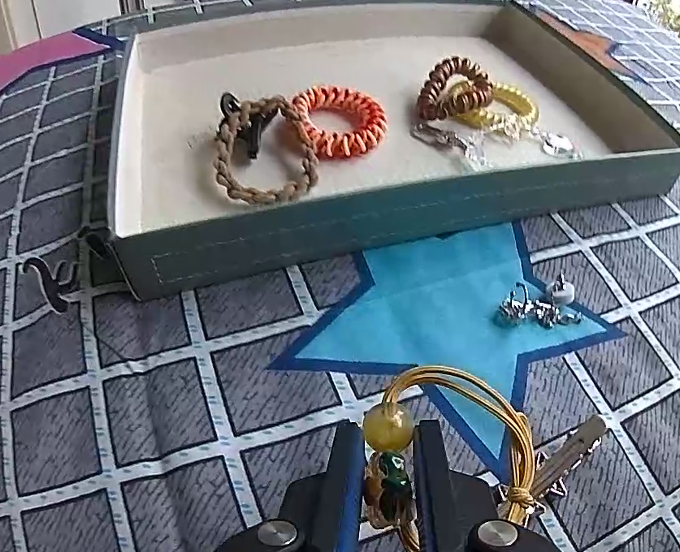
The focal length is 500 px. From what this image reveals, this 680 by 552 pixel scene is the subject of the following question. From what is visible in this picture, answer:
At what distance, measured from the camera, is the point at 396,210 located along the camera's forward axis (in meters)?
0.193

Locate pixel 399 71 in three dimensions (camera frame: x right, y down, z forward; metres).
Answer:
(0.037, -0.136, 0.311)

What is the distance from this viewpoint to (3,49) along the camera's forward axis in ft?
2.431

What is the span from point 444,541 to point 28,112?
0.362m

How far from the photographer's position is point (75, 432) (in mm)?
154

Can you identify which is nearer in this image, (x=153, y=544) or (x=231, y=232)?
(x=153, y=544)

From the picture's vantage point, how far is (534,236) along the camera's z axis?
0.220 metres

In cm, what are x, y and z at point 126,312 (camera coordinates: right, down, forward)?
(-8.5, 1.3, 18.5)

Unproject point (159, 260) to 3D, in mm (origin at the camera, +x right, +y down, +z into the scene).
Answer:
(-66, -6, 175)

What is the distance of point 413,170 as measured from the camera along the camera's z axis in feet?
0.785

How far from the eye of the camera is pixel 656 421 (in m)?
0.159

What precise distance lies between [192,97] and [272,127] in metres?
0.069

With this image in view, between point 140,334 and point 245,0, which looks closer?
point 140,334

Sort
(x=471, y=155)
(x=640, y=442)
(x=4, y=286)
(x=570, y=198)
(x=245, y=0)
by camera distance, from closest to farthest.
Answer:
(x=640, y=442) < (x=4, y=286) < (x=570, y=198) < (x=471, y=155) < (x=245, y=0)

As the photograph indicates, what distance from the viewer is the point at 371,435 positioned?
124 mm

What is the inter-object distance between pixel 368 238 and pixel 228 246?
57 millimetres

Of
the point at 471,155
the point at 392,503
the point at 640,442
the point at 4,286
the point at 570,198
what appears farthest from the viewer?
the point at 471,155

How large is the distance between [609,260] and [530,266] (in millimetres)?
44

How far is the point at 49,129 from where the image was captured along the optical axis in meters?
0.275

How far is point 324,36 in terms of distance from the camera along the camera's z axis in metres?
0.335

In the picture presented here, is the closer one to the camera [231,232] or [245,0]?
[231,232]

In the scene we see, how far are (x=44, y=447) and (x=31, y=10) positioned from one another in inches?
48.77

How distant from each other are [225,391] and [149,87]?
22.7 centimetres
